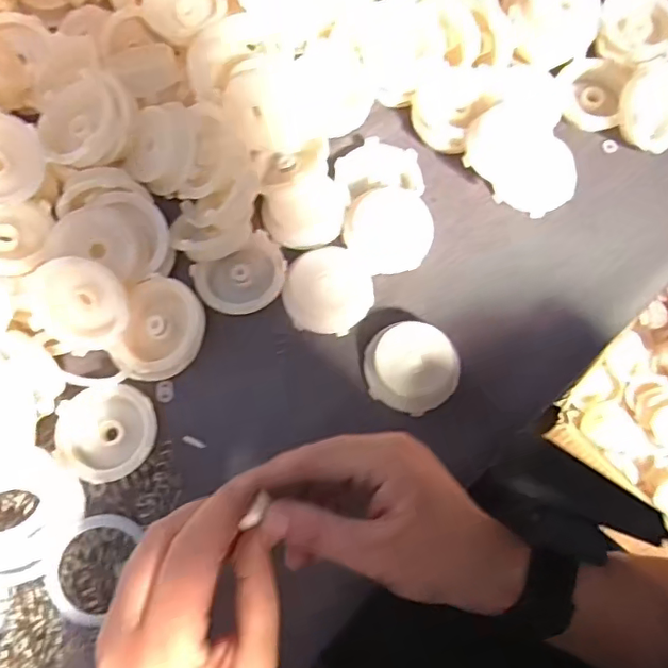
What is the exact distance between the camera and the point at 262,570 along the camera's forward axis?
0.815 ft

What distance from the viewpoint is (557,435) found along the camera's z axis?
0.647m

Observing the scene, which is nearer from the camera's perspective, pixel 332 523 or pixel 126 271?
pixel 332 523

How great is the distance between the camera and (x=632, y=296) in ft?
1.246

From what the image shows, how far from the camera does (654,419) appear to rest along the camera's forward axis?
76.2cm

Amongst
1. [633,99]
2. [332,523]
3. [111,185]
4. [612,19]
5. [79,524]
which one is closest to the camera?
[332,523]

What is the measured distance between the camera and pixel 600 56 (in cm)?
42.3

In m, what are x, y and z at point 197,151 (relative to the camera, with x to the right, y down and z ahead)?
(-0.081, -0.108, 0.354)

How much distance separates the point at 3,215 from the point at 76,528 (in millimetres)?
187

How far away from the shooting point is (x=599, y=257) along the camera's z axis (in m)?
0.385

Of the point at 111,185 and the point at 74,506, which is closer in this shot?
the point at 74,506

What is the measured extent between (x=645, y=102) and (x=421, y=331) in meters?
0.209

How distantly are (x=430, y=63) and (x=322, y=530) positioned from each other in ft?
1.009

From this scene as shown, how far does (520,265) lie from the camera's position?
0.381 m

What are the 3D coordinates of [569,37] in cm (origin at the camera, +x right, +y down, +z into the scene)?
(15.6, -19.6, 39.8)

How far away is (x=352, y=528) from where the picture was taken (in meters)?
0.248

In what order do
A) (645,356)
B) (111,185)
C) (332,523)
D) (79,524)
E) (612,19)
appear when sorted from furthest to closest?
(645,356)
(612,19)
(111,185)
(79,524)
(332,523)

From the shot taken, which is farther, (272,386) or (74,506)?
(272,386)

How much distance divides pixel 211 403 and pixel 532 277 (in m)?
0.214

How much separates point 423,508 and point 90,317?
0.211 meters

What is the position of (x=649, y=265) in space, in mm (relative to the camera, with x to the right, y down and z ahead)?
(200, -44, 382)

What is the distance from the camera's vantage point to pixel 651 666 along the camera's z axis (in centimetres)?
27.7

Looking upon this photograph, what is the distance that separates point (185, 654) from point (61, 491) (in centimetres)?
14.5
